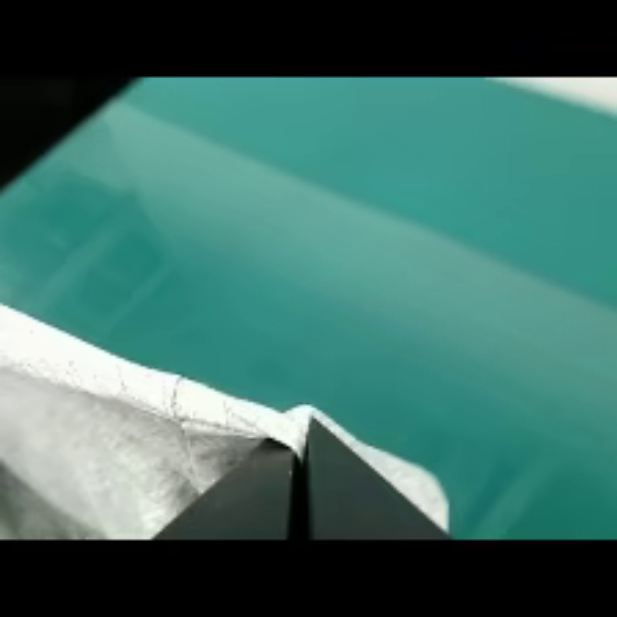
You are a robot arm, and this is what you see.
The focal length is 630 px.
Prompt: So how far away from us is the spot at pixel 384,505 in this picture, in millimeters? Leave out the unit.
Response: 114

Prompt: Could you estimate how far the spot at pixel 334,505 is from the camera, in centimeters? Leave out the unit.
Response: 11.5

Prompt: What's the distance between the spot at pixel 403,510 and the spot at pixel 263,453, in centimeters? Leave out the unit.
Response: 4.0

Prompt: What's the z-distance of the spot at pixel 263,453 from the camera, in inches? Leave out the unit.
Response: 5.6

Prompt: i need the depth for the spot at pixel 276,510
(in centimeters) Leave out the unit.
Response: 11.5

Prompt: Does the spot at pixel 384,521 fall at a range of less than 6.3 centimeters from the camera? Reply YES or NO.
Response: NO.

